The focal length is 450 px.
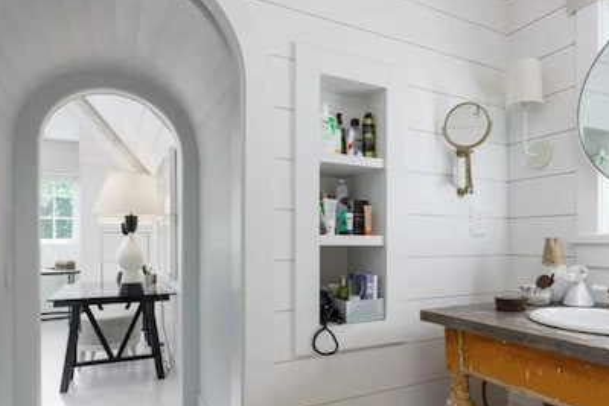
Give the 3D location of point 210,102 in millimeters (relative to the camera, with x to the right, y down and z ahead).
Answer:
(-481, -528, 2593)

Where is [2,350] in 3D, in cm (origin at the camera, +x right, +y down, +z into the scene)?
(-146, 74, 240)

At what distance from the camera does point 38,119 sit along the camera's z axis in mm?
2892

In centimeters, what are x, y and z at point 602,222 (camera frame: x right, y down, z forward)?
(122, 8, 170)

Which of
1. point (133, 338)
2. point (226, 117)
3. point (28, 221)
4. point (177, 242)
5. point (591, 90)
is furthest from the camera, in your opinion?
point (133, 338)

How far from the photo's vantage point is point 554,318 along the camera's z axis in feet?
4.59

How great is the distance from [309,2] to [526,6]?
1.11 meters

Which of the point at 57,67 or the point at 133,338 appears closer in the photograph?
the point at 57,67

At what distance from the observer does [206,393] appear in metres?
2.91

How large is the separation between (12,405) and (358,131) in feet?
7.73

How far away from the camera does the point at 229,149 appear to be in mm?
2376

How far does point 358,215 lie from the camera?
1.87m

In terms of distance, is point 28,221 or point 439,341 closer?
point 439,341

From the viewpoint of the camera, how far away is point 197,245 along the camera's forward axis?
324 centimetres

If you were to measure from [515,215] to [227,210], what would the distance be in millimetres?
1413

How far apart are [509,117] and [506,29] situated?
1.45ft

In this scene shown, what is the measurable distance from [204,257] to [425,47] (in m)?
1.88

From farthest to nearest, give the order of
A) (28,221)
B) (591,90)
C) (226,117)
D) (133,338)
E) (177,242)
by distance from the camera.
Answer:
(133,338), (177,242), (28,221), (226,117), (591,90)

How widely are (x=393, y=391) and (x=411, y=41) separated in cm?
149

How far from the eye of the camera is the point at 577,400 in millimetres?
1077

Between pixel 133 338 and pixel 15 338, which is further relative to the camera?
pixel 133 338

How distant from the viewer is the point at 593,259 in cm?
171

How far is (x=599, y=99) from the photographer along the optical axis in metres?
1.72
